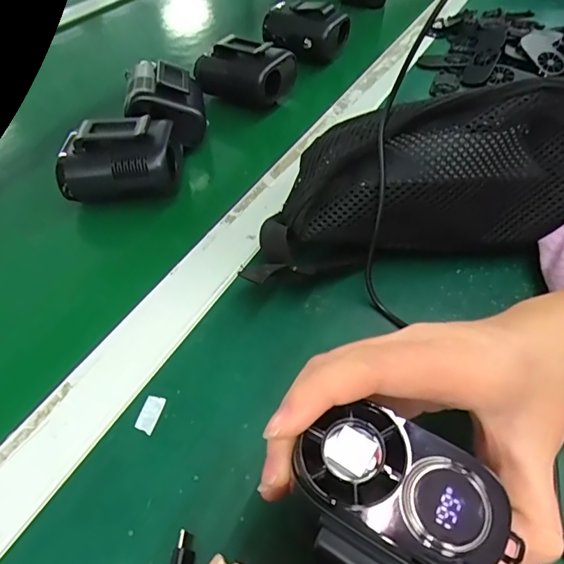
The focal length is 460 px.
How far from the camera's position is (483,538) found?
0.423 feet

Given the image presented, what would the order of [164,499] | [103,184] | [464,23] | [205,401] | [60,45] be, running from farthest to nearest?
[60,45]
[464,23]
[103,184]
[205,401]
[164,499]

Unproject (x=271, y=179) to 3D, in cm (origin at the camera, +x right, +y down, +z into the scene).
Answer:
(-0.9, -8.4, 37.5)

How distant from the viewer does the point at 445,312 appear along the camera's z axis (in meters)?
0.28

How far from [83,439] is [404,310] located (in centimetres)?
19.4

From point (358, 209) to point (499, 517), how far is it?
18.5cm

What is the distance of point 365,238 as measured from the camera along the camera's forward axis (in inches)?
11.27

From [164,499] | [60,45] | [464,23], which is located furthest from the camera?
[60,45]

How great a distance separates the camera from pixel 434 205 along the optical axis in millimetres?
281

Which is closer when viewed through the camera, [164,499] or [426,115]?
[164,499]

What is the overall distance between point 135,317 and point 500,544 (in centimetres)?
21.7

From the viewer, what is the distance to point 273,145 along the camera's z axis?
19.81 inches

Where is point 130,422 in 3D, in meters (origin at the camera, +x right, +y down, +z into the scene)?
(-0.078, 0.073, 0.236)

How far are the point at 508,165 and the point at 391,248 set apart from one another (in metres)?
0.09

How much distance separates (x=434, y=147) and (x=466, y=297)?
0.314 feet

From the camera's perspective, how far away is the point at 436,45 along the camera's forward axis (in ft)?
1.80

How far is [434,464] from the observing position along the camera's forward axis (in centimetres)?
14.2

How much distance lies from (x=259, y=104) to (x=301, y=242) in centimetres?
21.6

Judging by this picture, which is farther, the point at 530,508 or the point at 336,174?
the point at 336,174

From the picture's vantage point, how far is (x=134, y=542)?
201 mm

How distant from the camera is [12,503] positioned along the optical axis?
0.21 m

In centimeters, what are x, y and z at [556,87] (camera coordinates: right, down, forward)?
(15.8, -11.2, 26.2)

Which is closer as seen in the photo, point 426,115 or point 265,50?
point 426,115
